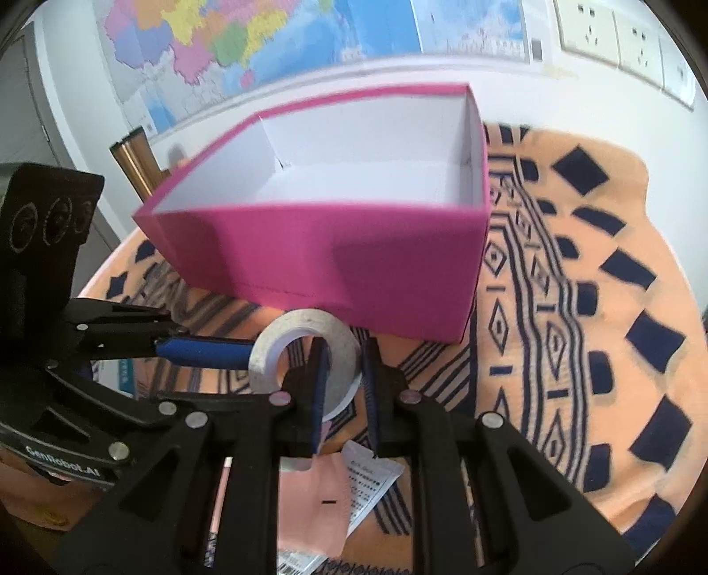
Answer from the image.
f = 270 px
farther-by the surface at column 194, row 204 vs the surface at column 354, row 425 = 12.6 cm
distance from camera to the surface at column 485, row 286 = 18.4 cm
the surface at column 521, row 198 camera distance = 24.3 cm
closer: the surface at column 344, row 278 or the surface at column 250, row 54 = the surface at column 344, row 278
the surface at column 496, row 168 depth estimate = 27.3 cm
measured distance the surface at column 485, row 286 to the surface at column 194, row 204 = 30.4 cm
